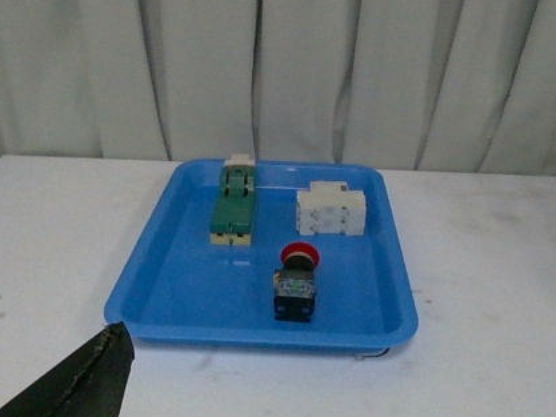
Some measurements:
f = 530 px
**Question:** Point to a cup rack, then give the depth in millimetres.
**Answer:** no cup rack in this image

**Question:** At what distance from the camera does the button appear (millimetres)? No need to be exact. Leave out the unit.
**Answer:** 475

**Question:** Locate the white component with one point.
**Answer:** column 331, row 211

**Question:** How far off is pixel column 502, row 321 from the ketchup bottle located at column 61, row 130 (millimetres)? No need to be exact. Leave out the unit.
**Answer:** can't see any ketchup bottle

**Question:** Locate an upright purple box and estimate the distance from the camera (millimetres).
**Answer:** no upright purple box in this image

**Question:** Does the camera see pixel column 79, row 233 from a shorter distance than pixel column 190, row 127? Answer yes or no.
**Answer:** yes

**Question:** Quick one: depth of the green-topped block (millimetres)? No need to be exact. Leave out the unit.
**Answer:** 602

